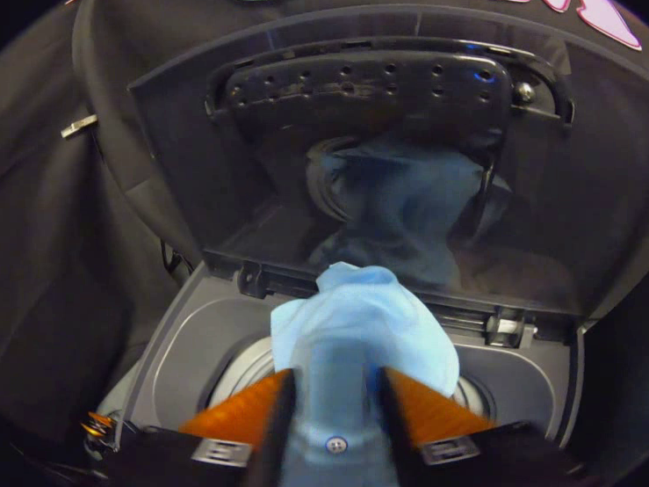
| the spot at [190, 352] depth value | 26.1 cm |
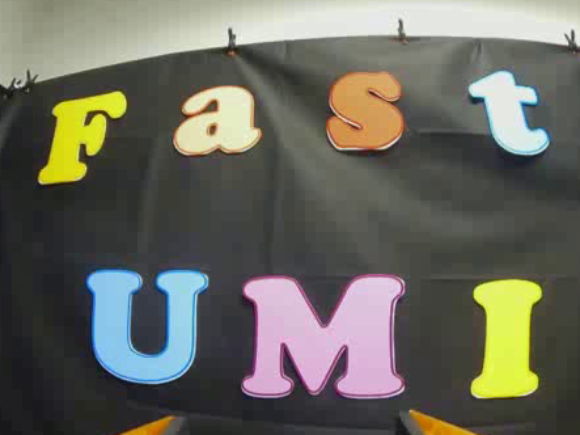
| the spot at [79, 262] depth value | 102.4 cm |
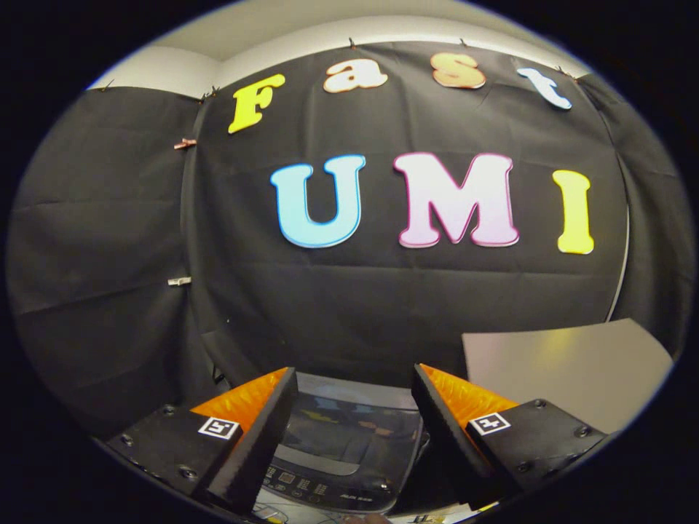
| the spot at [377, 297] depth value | 70.4 cm |
